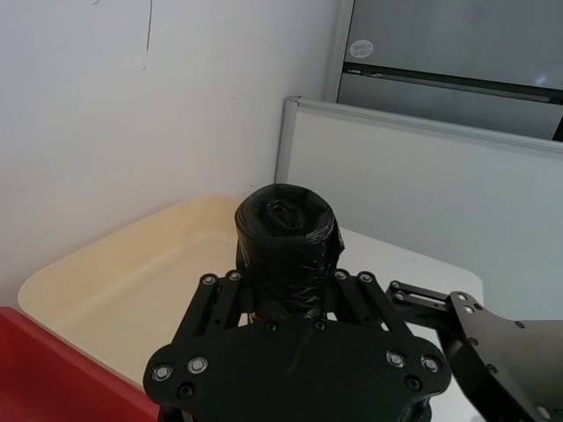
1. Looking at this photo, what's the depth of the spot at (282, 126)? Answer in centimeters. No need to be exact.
85 cm
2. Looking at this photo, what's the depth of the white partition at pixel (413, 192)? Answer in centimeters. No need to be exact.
78 cm
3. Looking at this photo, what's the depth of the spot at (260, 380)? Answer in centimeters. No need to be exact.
10 cm
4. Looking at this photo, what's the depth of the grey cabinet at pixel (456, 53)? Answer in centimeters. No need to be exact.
90 cm
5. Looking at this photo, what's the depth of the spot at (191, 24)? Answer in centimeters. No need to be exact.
48 cm
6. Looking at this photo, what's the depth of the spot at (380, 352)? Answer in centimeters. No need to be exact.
11 cm
